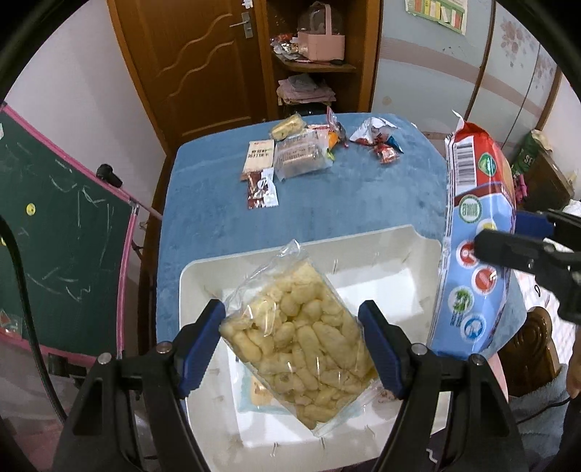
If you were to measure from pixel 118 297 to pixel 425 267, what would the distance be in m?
0.68

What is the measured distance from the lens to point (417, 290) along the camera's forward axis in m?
0.29

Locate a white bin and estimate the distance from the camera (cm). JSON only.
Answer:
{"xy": [381, 247], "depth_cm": 27.9}

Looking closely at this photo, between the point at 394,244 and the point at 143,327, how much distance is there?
44.29 inches

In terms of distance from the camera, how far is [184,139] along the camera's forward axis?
56.55 inches

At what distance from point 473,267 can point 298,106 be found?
1251mm

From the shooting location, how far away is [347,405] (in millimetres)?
103

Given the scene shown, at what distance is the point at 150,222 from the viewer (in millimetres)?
1155

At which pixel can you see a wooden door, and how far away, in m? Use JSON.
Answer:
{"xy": [203, 62], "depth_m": 0.967}

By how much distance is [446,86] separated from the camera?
0.73 metres

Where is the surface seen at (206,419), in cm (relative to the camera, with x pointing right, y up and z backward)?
(-9.2, -19.2, -18.0)

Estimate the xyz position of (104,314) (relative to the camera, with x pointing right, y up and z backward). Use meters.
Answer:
(-0.458, -0.169, -0.395)

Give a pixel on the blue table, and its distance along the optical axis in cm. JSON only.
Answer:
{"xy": [327, 211], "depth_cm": 37.3}

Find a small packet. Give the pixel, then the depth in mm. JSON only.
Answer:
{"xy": [258, 392], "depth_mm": 220}

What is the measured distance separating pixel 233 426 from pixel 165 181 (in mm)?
1629

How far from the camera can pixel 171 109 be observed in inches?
46.72

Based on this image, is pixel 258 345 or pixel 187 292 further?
pixel 187 292

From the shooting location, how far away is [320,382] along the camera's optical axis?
0.334 feet

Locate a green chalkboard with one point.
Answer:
[62, 247]

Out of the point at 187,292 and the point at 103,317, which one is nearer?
the point at 187,292

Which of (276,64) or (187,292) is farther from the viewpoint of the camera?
(276,64)

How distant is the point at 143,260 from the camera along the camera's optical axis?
1.02 meters
